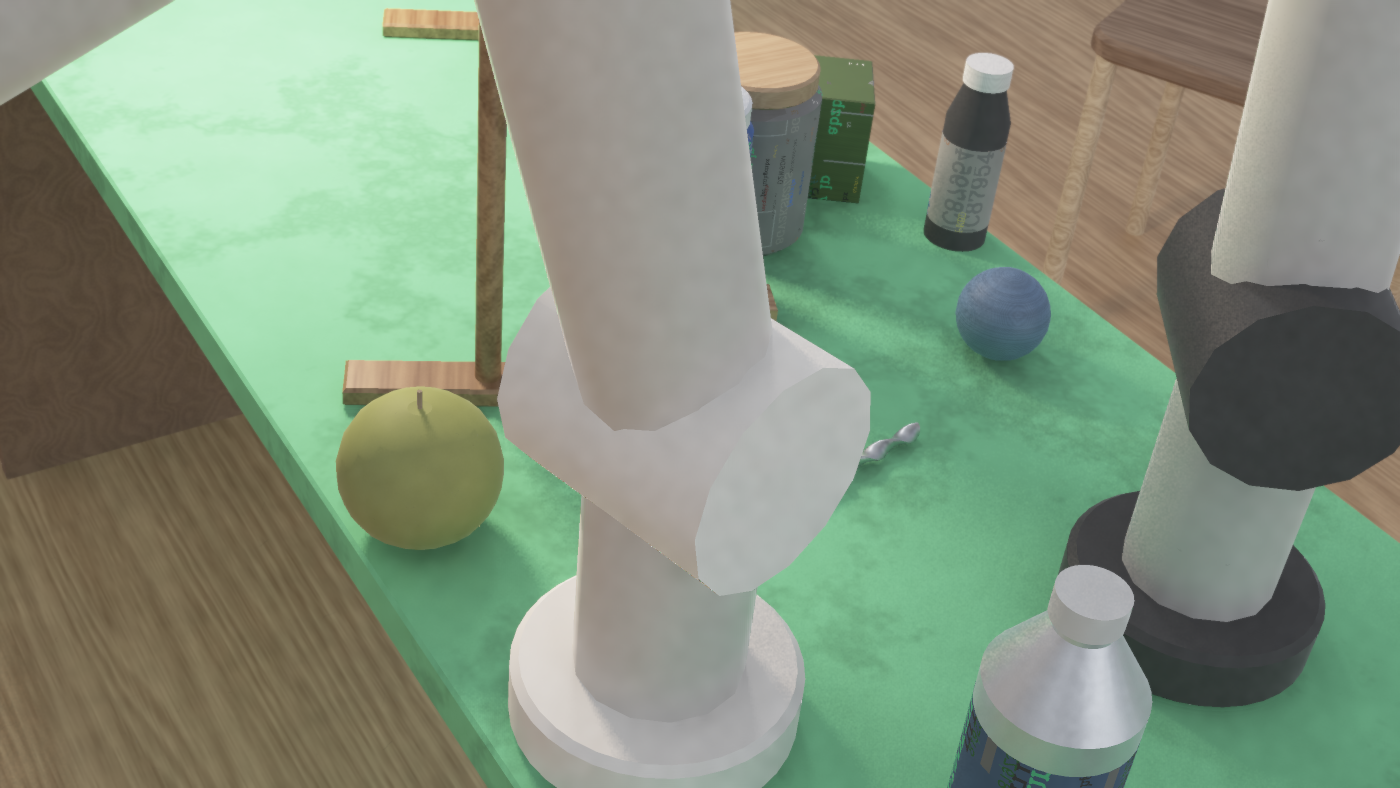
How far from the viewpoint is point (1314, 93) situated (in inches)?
26.23

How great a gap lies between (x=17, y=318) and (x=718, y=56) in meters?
1.498

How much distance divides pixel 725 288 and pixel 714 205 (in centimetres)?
3.9

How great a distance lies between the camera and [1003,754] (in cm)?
66.7

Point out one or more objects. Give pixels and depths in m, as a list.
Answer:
- ball (1003, 313): 1.008 m

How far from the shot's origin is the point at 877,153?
1.241 metres

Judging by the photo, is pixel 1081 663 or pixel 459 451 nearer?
pixel 1081 663

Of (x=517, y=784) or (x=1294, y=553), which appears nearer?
(x=517, y=784)

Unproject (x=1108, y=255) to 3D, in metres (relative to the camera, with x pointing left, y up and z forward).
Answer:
(-0.608, 0.206, 2.548)

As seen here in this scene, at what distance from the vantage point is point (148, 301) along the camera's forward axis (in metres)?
1.913

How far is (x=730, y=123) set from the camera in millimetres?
554

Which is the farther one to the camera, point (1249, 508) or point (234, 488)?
point (234, 488)

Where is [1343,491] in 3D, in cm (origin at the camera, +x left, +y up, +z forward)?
(-80.6, -12.2, 214.5)

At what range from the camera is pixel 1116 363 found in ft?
3.461

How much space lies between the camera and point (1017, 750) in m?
0.660

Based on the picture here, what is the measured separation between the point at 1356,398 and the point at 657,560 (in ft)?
0.996

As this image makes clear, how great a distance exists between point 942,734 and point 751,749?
0.110 metres

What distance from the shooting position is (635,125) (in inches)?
20.71
